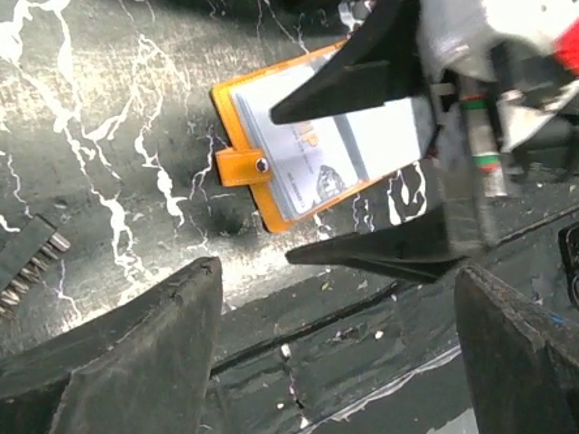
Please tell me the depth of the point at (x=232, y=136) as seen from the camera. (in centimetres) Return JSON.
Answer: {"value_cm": 36.6}
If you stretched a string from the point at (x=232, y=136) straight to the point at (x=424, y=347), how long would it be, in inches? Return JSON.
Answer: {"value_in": 8.9}
